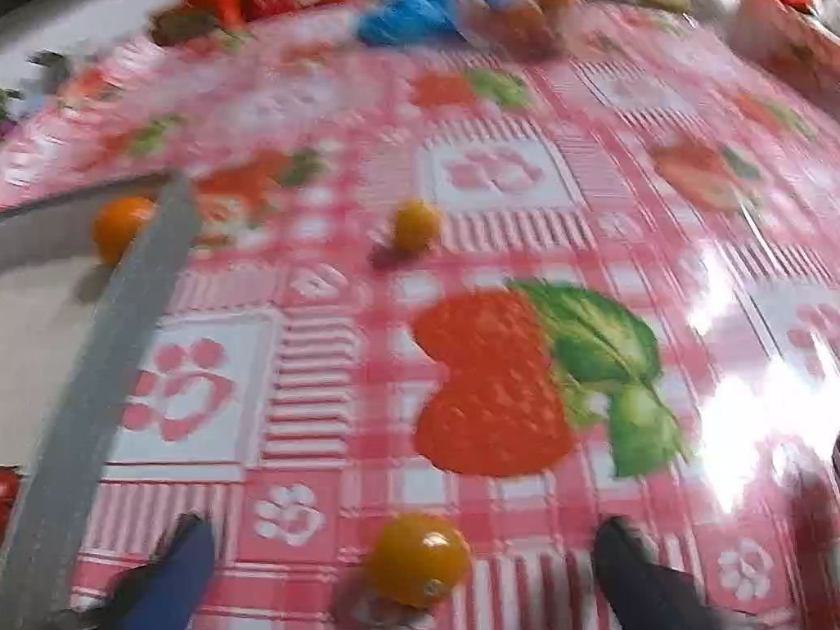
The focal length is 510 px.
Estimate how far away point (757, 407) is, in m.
0.141
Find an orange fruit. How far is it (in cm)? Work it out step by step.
Position in the image: (418, 560)
Endpoints: (375, 542), (463, 578)
Span in pixels = sqrt((463 - 375)^2 + (578 - 542)^2) = 95 px
Actual span ≈ 2.1 cm
Depth = focal length * actual span / span in pixels = 510 * 2.1 / 95 = 11.3 cm
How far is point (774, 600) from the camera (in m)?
0.103
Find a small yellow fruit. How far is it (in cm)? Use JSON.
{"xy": [418, 223], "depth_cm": 18.8}
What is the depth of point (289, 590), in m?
0.123
